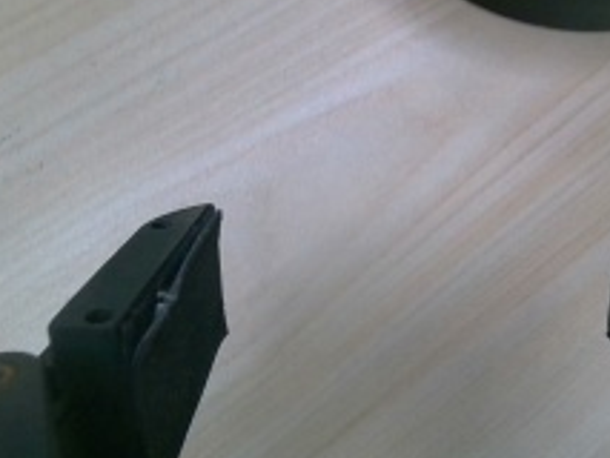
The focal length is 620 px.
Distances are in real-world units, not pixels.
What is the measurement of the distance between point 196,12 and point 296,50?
0.093 ft

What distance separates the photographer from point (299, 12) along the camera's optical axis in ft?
0.55

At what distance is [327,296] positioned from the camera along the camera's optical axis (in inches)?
6.34

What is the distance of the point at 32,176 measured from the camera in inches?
6.34

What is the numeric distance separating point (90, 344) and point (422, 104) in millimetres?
122

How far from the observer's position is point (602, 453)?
6.30 inches

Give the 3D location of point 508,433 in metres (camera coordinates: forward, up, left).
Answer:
(0.159, -0.053, -0.053)

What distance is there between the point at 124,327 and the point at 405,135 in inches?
4.44

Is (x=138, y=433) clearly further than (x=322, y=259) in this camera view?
No

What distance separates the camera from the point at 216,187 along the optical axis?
16.3cm

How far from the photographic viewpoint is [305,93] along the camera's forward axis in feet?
0.55

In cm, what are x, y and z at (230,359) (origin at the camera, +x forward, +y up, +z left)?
(15.8, -3.2, 1.8)

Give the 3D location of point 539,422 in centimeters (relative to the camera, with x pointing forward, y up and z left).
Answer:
(16.0, -5.1, -6.2)

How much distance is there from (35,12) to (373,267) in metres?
0.11

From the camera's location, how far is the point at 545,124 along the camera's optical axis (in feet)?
0.55

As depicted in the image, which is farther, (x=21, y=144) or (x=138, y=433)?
(x=21, y=144)

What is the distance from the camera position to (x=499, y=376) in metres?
0.16

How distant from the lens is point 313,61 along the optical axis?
0.17 meters

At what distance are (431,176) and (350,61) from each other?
38 mm

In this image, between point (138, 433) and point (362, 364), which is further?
point (362, 364)

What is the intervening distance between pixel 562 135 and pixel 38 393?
0.488 feet
